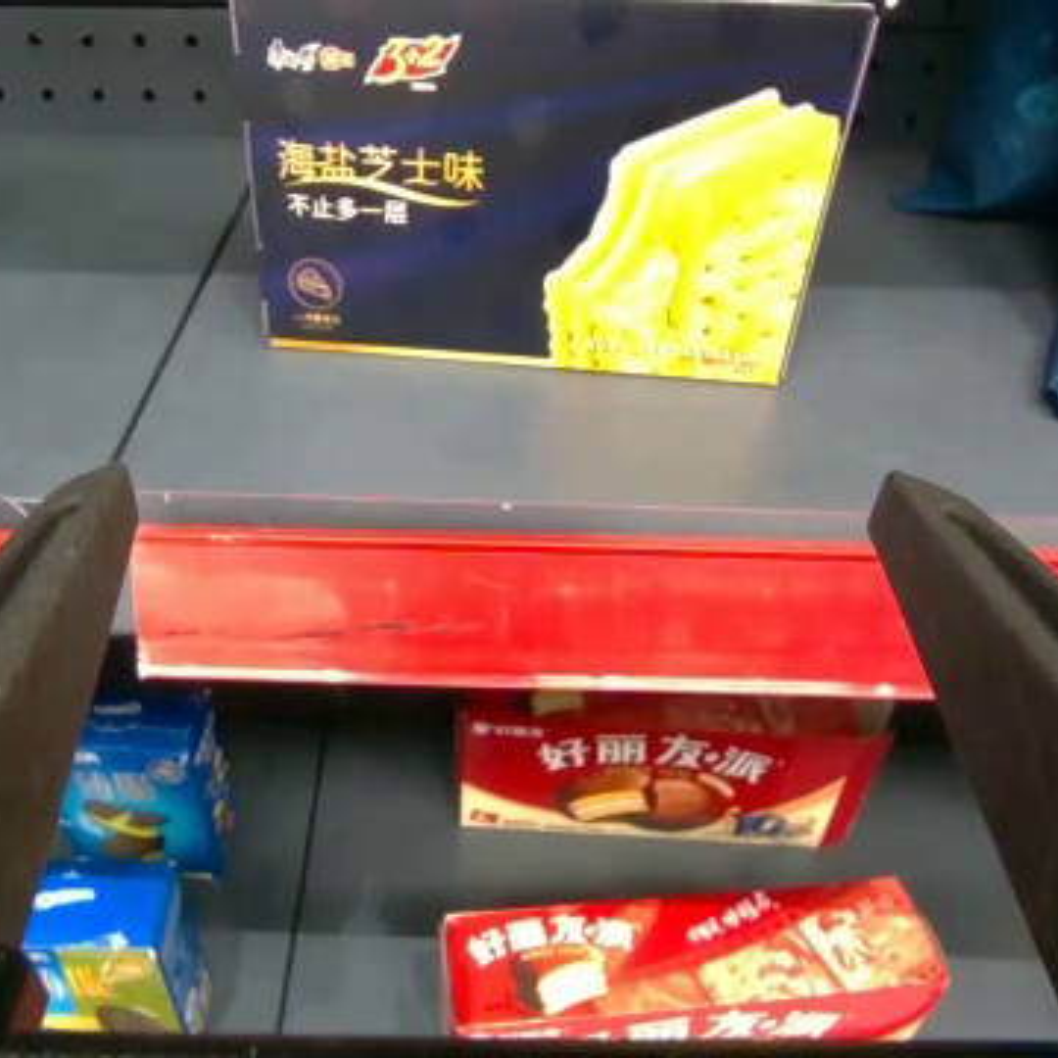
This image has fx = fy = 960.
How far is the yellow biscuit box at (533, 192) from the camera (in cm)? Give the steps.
Physical span ≈ 18.5 cm
Edge pixels: (254, 192), (830, 192)
Span in the image = 830 − 254 = 576 px
Distance from the camera = focal length × physical span / span in the image = 960 × 18.5 / 576 = 30.8 cm
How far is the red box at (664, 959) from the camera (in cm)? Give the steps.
Physical span ≈ 24.7 cm
Edge pixels: (445, 959), (941, 959)
Span in the image = 941 − 445 = 496 px
Distance from the camera = focal length × physical span / span in the image = 960 × 24.7 / 496 = 47.8 cm
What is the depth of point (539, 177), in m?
0.302
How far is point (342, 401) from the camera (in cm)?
30.0
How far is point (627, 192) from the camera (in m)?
0.304
